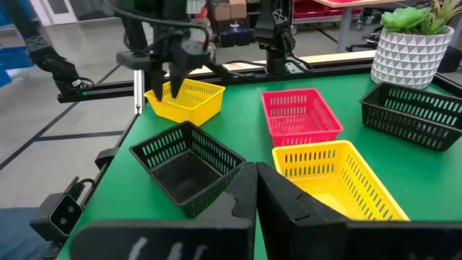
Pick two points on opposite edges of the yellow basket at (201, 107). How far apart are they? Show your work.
Actual span ≈ 16.8 cm
Edge pixels: (145, 93), (220, 108)
Apparent span = sqrt((220 - 145)^2 + (108 - 93)^2) = 76 px
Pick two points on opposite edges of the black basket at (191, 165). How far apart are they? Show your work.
Actual span ≈ 11.1 cm
Edge pixels: (160, 185), (213, 138)
Apparent span = sqrt((213 - 160)^2 + (185 - 138)^2) = 71 px
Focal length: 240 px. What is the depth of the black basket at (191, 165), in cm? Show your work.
Depth = focal length * actual span / apparent span = 240 * 11.1 / 71 = 37.5 cm
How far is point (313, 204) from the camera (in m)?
0.07
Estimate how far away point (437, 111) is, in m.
0.41
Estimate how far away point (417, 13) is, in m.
0.47
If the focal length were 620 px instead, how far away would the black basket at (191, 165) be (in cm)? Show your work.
Depth = focal length * actual span / apparent span = 620 * 11.1 / 71 = 96.9 cm
